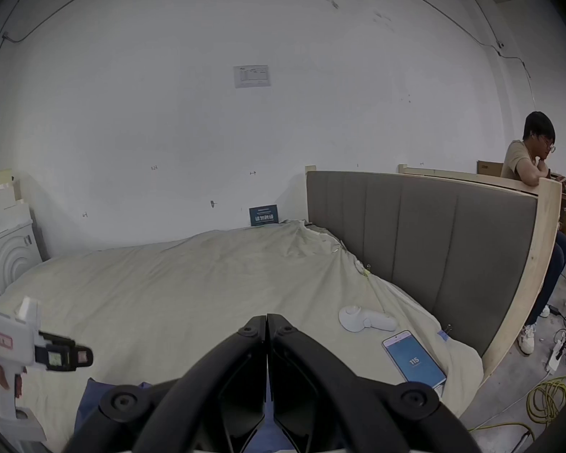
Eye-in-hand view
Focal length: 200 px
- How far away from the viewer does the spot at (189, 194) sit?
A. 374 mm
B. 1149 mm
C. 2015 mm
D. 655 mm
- B
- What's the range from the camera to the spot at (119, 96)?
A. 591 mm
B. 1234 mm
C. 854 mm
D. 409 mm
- C
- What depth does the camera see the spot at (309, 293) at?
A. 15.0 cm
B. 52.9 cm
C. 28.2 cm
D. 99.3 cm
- B
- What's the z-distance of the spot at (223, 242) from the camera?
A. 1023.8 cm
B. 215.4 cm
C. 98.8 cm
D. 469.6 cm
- C
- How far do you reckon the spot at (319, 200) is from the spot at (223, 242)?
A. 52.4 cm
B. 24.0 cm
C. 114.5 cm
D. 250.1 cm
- A
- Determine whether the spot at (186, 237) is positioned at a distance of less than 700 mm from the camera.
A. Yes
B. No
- B
